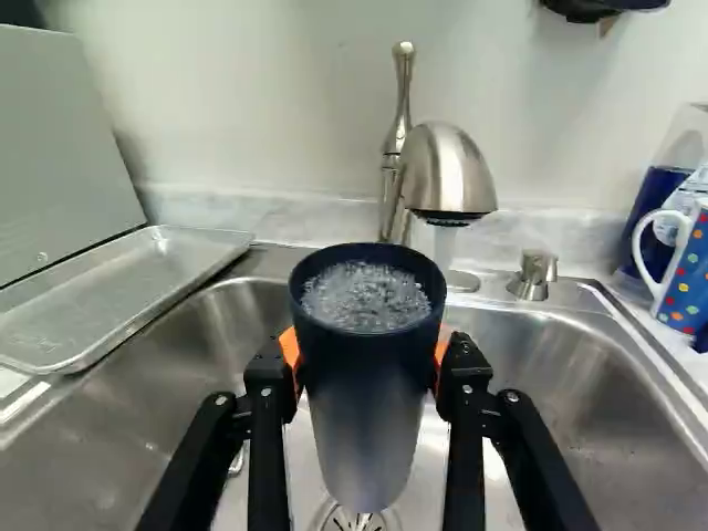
What's the 3D distance the sink at (585, 375) to the metal tray at (134, 294)?

It comes to 59.3 centimetres.

Give me the depth of the metal tray at (134, 294).

It's about 36.2 centimetres away.

Find out if the faucet at (448, 170) is farther than 30 centimetres from the camera

No

please estimate depth for the sink at (585, 375)

31.6 centimetres from the camera.

the depth at the surface at (346, 262)?

That's 14.8 centimetres.

In this image, which is closer: the surface at (381, 69) or the surface at (625, 366)?

The nearer one is the surface at (625, 366).

How far is the faucet at (448, 170) away from the surface at (229, 60)?

roughly 45.4 centimetres

